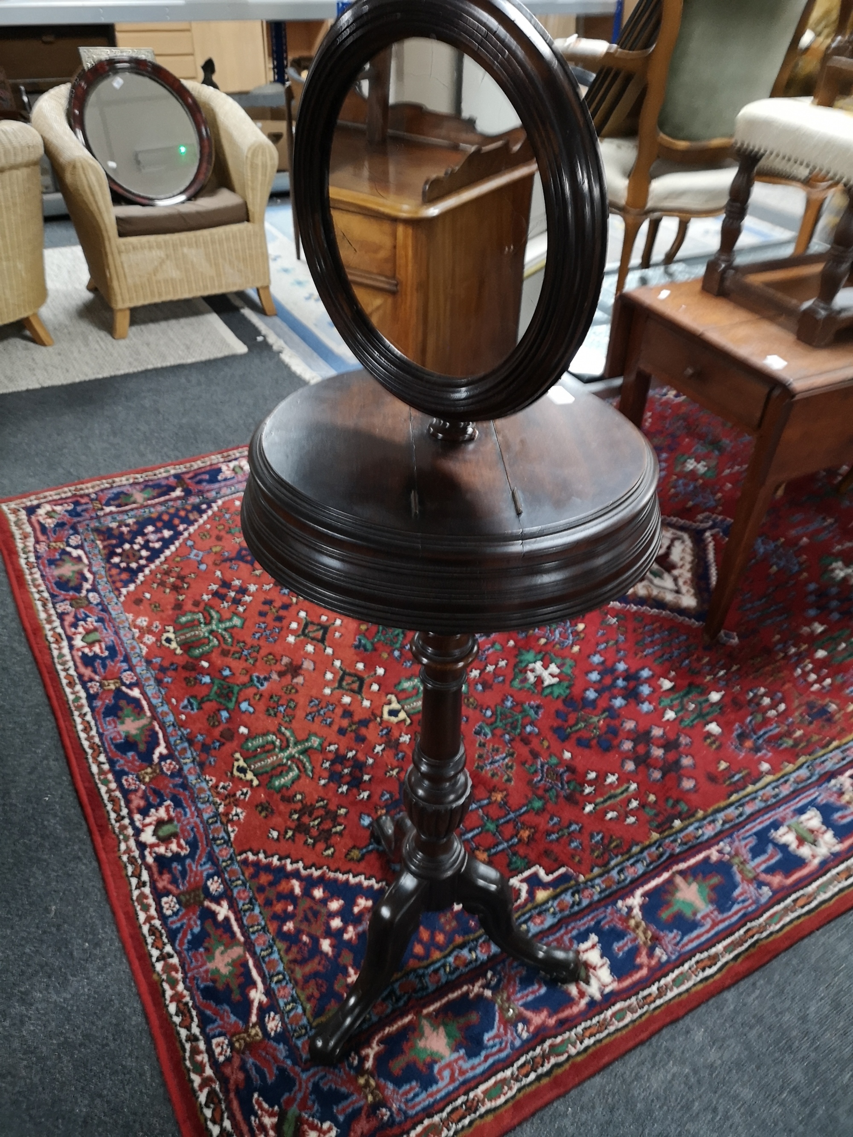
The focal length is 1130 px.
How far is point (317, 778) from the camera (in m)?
2.21
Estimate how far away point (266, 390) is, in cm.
361.3
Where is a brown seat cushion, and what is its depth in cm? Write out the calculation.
Pixel: (182, 215)
Opposite edges: (116, 224), (245, 206)
Size in pixels = √((245 - 116)² + (224 - 206)²) = 130 px
Real size ≈ 44.0 cm
Distance from the camera = focal length × real size / size in pixels = 1130 × 44.0 / 130 = 382.5 cm
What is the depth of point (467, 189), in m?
1.29
